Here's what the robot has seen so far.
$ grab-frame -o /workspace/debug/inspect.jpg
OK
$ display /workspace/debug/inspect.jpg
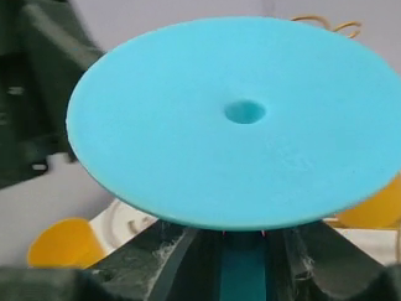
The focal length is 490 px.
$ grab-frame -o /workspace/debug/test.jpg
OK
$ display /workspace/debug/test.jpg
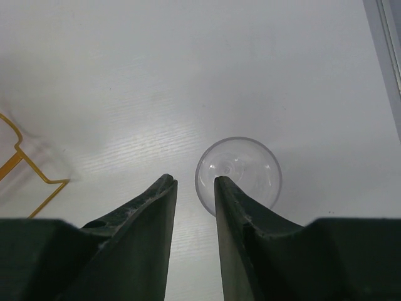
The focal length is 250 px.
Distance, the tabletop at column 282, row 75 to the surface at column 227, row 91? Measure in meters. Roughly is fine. 0.08 meters
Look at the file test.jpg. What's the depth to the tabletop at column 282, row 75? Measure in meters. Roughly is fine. 0.36 meters
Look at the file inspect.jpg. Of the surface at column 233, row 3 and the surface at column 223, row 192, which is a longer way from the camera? The surface at column 233, row 3
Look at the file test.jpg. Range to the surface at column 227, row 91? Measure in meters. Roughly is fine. 0.36 meters
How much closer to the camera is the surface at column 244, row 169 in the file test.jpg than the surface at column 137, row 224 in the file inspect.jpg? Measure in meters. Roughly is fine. 0.48 meters
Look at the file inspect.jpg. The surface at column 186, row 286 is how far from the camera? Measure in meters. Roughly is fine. 0.07 meters
